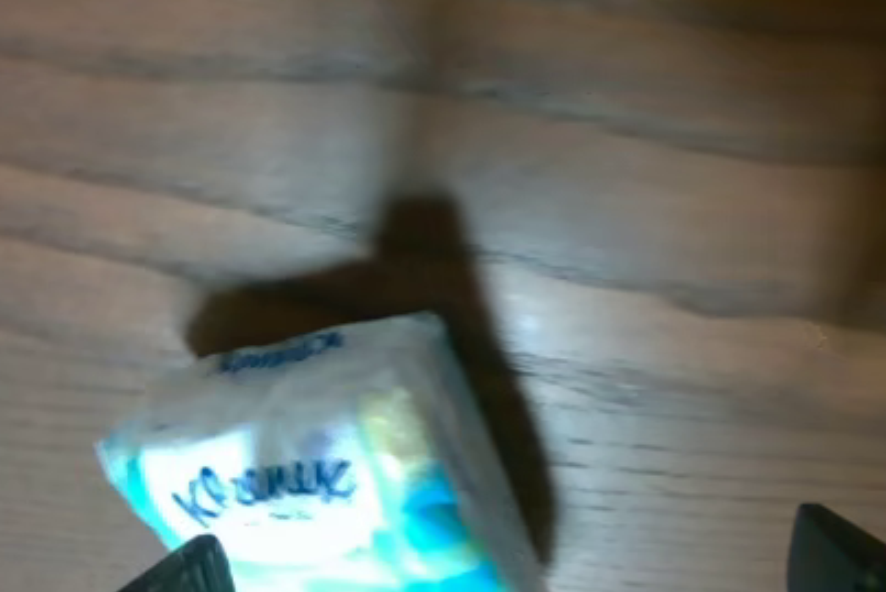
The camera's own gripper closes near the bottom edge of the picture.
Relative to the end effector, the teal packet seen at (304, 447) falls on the left.
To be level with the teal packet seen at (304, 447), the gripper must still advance 0.012 metres.
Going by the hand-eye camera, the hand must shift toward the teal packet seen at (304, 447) up.
